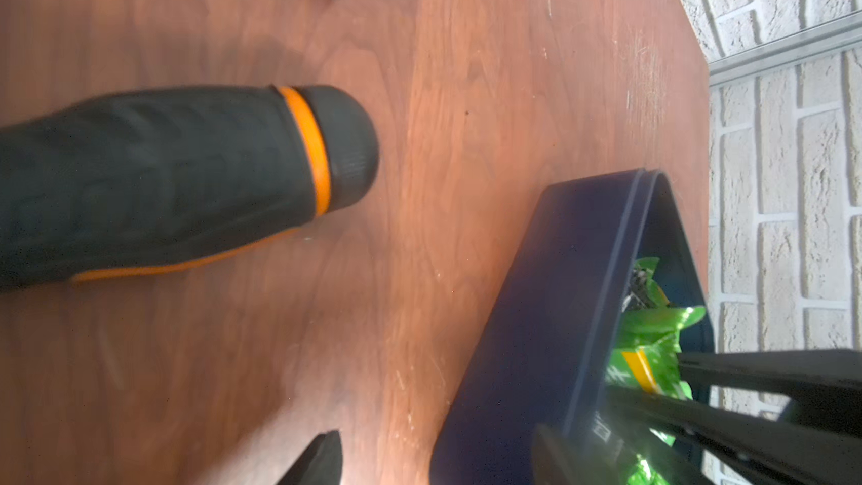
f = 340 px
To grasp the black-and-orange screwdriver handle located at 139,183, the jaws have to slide left.
